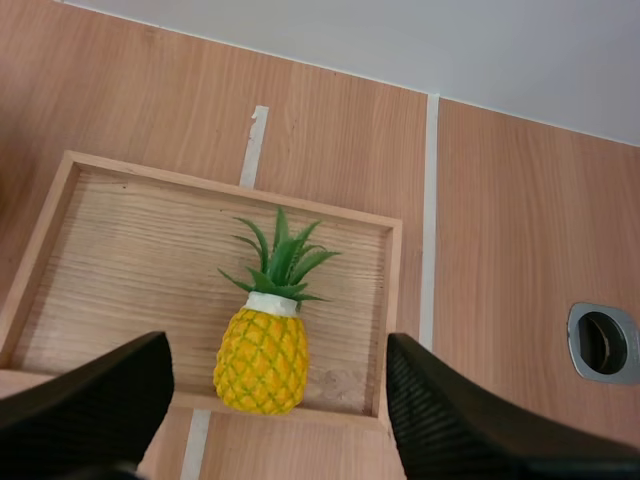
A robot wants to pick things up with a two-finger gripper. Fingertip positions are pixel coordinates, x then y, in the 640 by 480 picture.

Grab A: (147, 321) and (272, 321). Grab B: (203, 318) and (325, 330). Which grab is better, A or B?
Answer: B

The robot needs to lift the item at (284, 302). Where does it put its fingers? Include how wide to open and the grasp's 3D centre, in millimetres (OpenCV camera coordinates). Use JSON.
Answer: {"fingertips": [[215, 298], [319, 322]], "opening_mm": 73, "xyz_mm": [-37, 46, 265]}

